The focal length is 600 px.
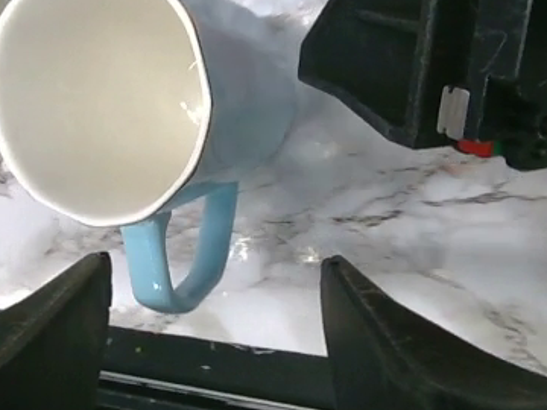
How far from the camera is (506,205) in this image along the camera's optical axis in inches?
9.71

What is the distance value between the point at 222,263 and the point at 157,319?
9.7cm

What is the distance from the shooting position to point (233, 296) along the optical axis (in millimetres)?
298

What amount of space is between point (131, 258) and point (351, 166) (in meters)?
0.114

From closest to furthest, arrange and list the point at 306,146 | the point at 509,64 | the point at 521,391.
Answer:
1. the point at 521,391
2. the point at 509,64
3. the point at 306,146

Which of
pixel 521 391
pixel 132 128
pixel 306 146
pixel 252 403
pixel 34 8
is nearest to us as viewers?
pixel 521 391

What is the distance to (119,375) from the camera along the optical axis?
335 millimetres

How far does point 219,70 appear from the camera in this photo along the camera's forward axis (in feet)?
0.558

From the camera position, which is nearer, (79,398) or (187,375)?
(79,398)

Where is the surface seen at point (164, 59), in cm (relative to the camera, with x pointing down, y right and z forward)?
(-5.3, -4.0, 21.7)

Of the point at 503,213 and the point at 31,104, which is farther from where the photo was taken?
the point at 503,213

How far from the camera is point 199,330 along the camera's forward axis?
0.308m

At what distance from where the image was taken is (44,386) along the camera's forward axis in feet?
0.319

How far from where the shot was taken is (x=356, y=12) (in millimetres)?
157

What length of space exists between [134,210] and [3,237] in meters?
0.204

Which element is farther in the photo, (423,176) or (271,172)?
(271,172)

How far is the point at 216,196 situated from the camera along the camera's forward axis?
0.795 feet

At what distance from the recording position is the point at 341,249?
27.4 cm

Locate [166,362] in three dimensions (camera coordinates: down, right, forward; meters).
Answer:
(0.085, -0.058, 0.321)

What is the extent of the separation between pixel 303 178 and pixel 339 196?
1.9cm

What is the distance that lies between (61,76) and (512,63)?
0.500 ft

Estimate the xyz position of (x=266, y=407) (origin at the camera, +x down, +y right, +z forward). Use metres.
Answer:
(0.103, -0.004, 0.305)

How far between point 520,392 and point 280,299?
22.3cm
